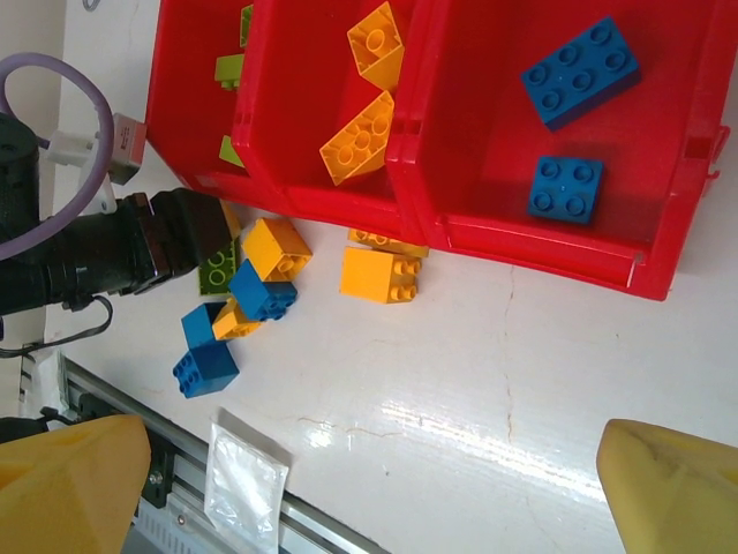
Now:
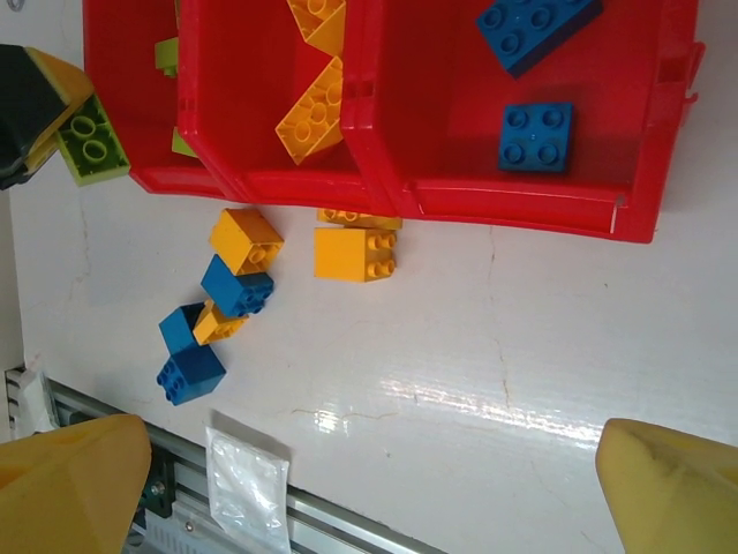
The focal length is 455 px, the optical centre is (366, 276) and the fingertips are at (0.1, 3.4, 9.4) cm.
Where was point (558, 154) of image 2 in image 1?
[585, 207]
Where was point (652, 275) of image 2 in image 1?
[662, 331]
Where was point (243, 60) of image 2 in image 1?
[299, 84]
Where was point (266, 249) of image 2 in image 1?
[295, 260]
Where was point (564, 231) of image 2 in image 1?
[582, 279]
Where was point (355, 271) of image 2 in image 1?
[378, 292]
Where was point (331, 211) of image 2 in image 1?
[362, 233]
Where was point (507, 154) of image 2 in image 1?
[537, 201]
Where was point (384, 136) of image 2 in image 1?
[424, 171]
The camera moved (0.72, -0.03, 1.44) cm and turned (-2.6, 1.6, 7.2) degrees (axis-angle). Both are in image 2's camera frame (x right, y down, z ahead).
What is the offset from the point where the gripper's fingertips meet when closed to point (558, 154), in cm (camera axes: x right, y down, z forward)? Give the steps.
Same point in image 1: (585, 207)
Lens distortion: small
Corrected for the turn = (585, 207) rotated by (2.6, -1.6, -7.2) degrees = (560, 161)
Disparity in y = 161 - 154 = 7 px, too small to triangulate
Depth by eye ≈ 21.3 cm
Right of the camera = (x - centre x) × depth / focal length = (558 - 366) × 21.3 / 455 = 9.0 cm
Down from the camera = (y - centre y) × depth / focal length = (154 - 276) × 21.3 / 455 = -5.7 cm
From the fingertips = (right, down, depth) - fingertips = (9.0, -5.7, 21.3) - (0.1, 3.4, 9.4) = (8.9, -9.1, 11.9) cm
Between the fingers? no
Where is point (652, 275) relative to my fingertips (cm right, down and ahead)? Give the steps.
Same point in image 1: (662, 331)
Lens distortion: small
Corrected for the turn = (662, 331) rotated by (2.6, -1.6, -7.2) degrees = (647, 274)
Disparity in x = 647 - 652 = -5 px, too small to triangulate
Depth by eye ≈ 21.4 cm
Right of the camera ≈ 13.6 cm
Down from the camera ≈ -0.1 cm
From the fingertips = (right, down, depth) - fingertips = (13.6, -0.1, 21.4) - (0.1, 3.4, 9.4) = (13.5, -3.5, 12.0) cm
Between the fingers? no
